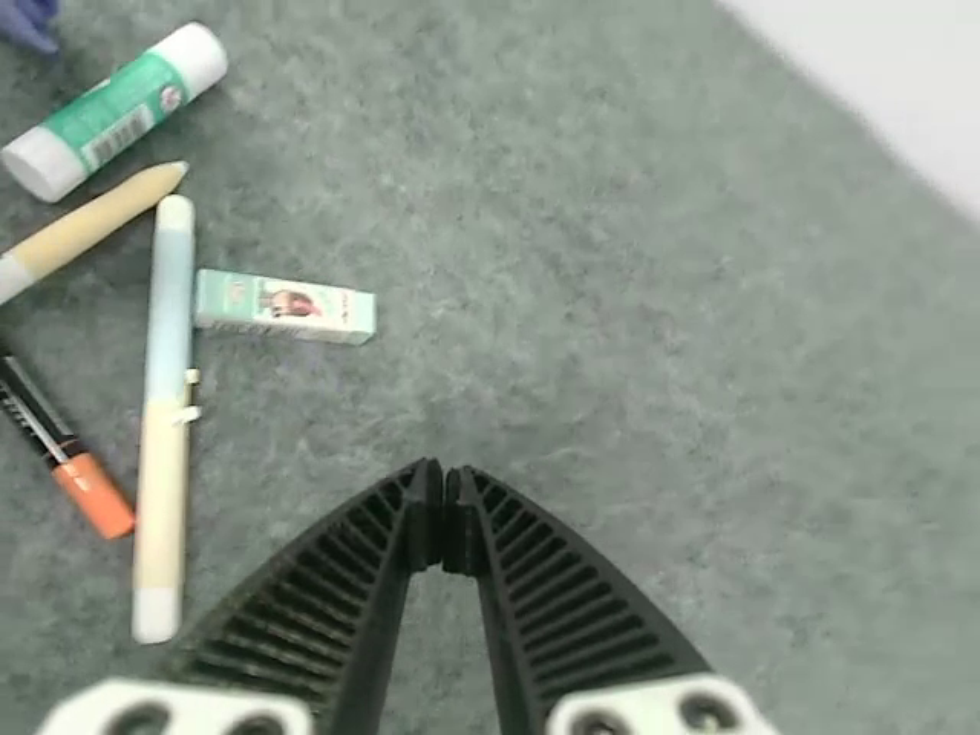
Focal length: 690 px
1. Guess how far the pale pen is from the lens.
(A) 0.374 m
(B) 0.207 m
(B) 0.207 m
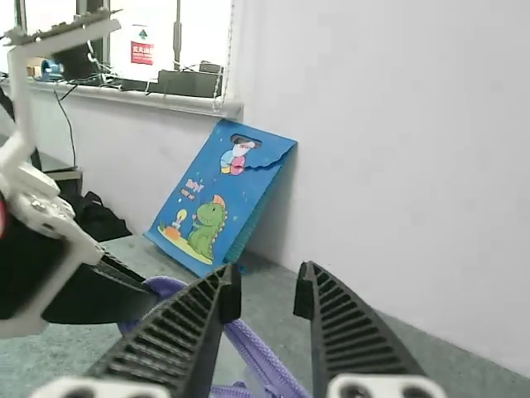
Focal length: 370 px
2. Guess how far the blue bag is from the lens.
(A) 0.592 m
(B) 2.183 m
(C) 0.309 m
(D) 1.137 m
(A) 0.592 m
